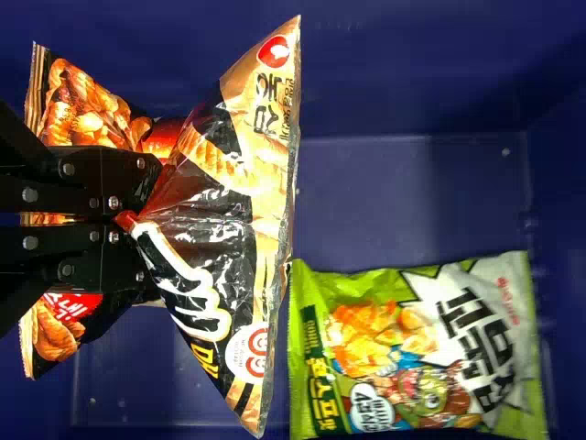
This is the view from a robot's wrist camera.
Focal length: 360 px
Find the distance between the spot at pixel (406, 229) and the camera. 10.6 in or so.
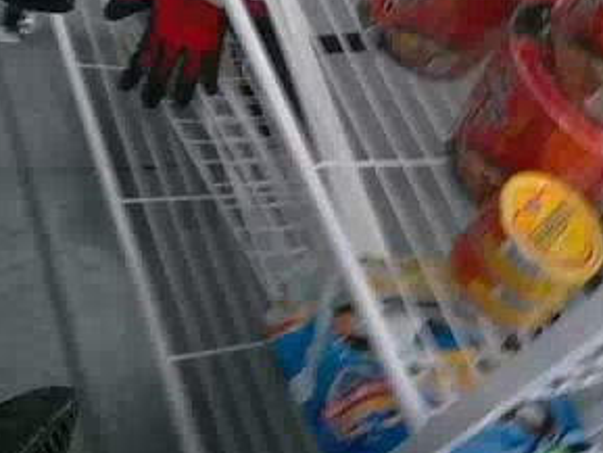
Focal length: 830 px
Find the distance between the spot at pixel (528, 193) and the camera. 19.2 in or so.
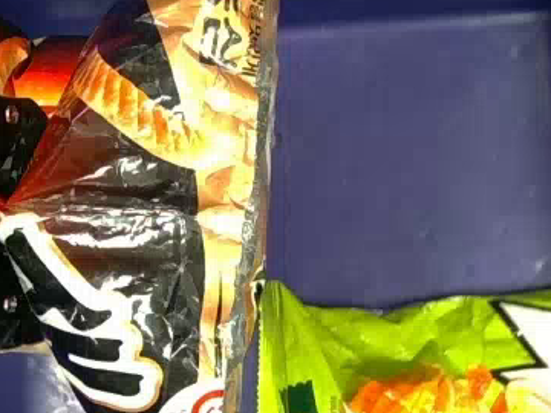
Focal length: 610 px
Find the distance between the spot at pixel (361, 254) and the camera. 10.3 in or so.
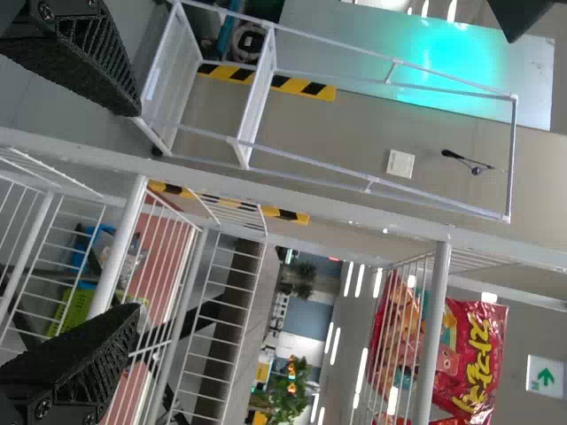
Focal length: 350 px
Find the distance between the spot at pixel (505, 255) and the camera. 11.3 in or so.
